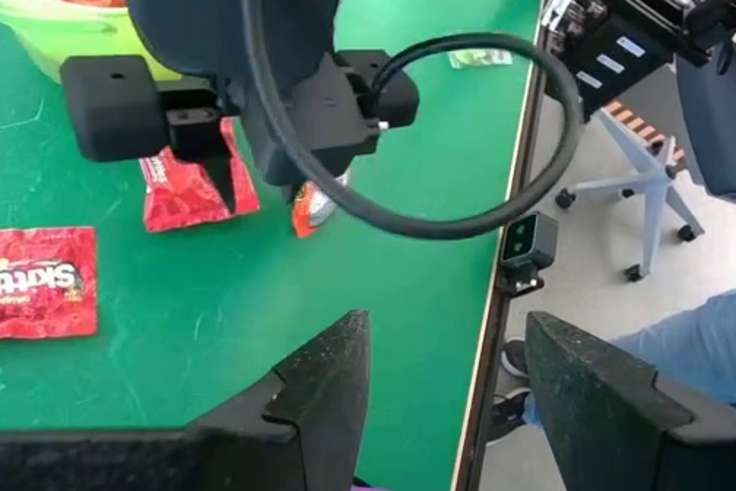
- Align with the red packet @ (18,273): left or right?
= left
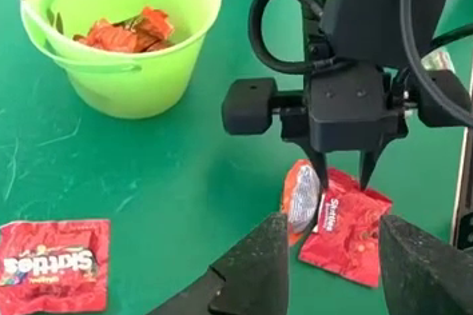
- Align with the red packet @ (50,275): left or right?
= left
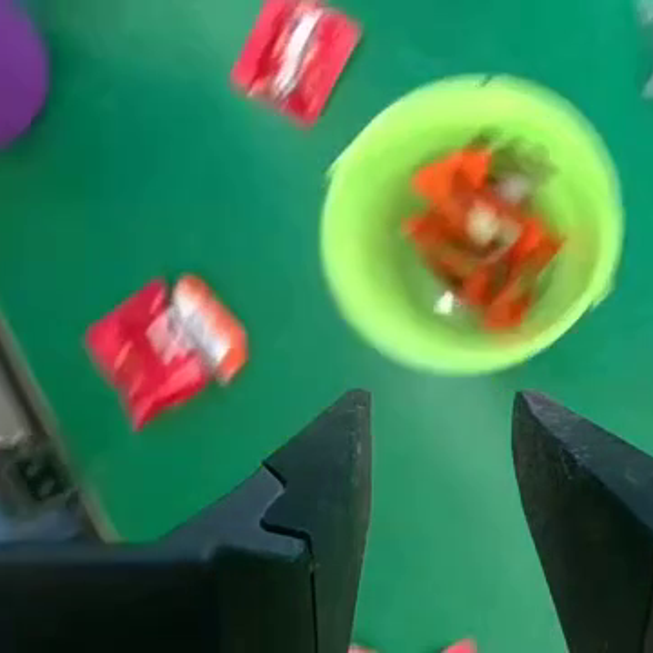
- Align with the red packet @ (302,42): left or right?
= left
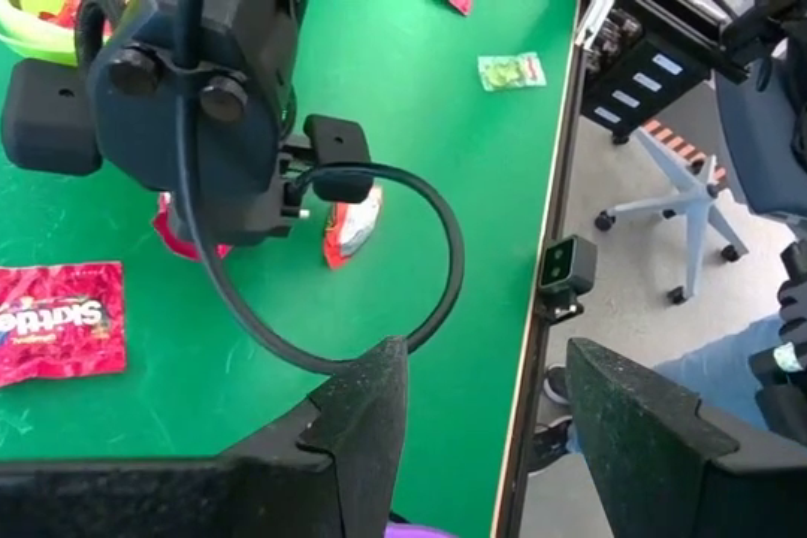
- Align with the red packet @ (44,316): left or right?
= left
